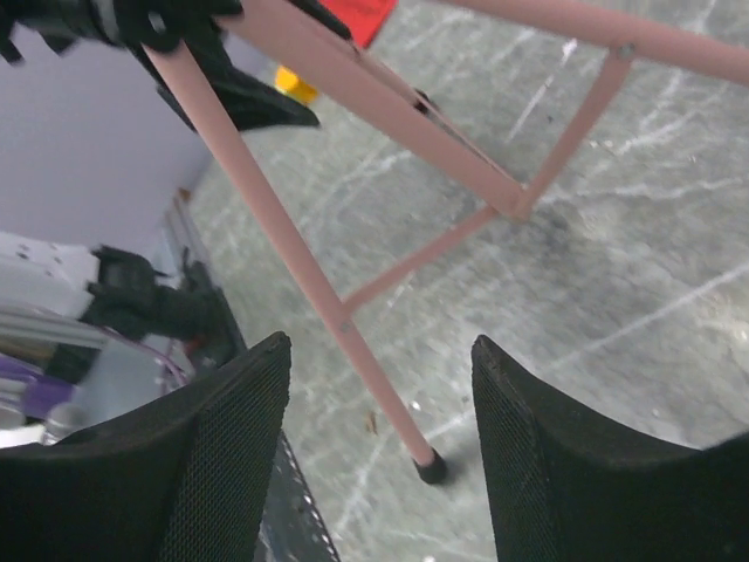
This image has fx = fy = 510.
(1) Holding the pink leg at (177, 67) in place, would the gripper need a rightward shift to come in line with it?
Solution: No.
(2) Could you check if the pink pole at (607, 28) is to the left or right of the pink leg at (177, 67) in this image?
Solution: Right.
